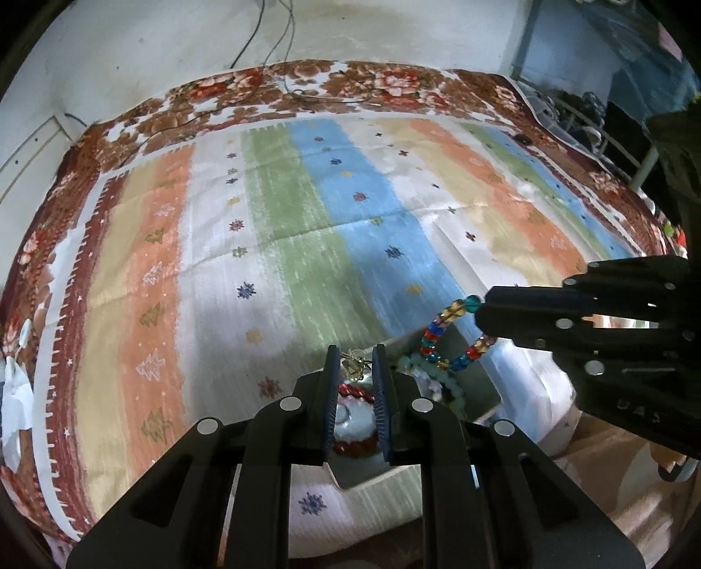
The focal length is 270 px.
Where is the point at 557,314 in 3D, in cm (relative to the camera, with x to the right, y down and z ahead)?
(8.7, 1.1, 9.2)

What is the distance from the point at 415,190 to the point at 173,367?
43.4cm

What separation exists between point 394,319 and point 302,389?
211 millimetres

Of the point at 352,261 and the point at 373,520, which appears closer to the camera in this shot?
the point at 373,520

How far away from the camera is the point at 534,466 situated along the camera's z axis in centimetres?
4.7

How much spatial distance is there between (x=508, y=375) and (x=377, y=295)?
0.180 metres

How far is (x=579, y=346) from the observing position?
0.072 metres

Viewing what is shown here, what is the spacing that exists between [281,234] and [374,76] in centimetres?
79.7

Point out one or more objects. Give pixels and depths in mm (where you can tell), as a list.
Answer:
- small gold charm [352, 362]
- striped bedspread [280, 244]: 334 mm
- open tray [490, 396]: 187 mm
- red bead string [352, 446]
- beaded bracelet [451, 337]

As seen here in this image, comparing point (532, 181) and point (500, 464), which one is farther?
point (532, 181)

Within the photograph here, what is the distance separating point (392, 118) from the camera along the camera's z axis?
24.47 inches

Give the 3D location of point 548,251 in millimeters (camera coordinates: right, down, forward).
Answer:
(339, -66, 382)

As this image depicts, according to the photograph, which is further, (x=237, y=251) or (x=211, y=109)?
(x=211, y=109)

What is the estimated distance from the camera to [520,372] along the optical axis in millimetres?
256

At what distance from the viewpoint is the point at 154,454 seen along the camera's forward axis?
0.169m

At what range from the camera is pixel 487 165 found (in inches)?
20.91

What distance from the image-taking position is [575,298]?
0.094 metres

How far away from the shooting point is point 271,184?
15.93 inches
